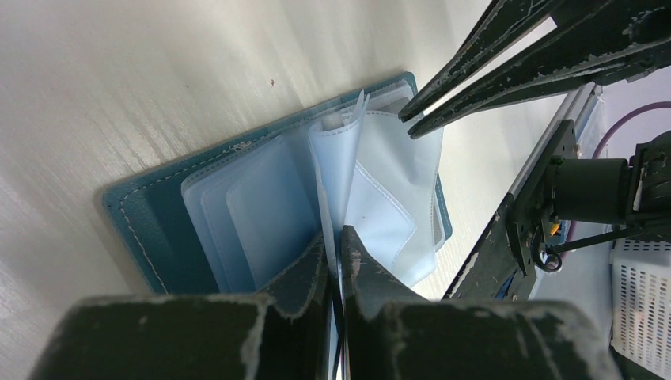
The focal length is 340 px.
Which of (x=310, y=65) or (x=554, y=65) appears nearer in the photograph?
(x=554, y=65)

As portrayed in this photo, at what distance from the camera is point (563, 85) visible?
0.470 ft

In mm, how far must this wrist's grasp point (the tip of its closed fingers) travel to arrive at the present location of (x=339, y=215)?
22

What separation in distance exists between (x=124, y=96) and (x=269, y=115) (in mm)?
49

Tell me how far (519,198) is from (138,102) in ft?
0.994

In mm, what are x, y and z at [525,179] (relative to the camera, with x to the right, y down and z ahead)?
(176, -11, 323)

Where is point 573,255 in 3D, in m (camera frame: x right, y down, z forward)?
(0.317, 0.088, 0.462)

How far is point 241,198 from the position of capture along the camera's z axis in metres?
0.119

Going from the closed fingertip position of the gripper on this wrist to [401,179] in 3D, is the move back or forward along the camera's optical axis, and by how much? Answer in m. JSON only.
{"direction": "forward", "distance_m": 0.022}

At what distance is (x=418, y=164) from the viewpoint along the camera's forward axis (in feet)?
0.585

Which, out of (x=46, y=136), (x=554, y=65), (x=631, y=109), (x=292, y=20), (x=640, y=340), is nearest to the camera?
(x=46, y=136)

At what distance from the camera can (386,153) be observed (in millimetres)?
162

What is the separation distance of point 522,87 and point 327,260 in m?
0.089

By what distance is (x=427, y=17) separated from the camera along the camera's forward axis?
202 millimetres

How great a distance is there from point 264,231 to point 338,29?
9.6cm

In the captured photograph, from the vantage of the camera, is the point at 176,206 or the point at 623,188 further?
the point at 623,188

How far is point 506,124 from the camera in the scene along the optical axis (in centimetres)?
28.9

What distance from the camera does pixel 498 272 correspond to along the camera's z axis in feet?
0.942

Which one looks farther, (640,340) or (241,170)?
(640,340)

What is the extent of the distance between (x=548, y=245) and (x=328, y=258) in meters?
0.308

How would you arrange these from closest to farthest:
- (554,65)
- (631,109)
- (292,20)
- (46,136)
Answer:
(46,136), (554,65), (292,20), (631,109)

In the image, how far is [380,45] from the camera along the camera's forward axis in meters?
0.175

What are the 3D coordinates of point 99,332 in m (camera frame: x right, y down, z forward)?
(-0.023, 0.013, 0.032)

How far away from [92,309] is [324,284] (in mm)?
59

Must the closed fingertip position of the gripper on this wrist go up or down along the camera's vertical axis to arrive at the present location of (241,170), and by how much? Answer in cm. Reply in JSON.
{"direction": "up", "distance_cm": 2.6}

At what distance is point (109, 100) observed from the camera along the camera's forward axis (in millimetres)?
97

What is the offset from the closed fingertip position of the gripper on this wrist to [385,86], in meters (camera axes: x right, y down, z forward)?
(0.025, -0.072, 0.025)
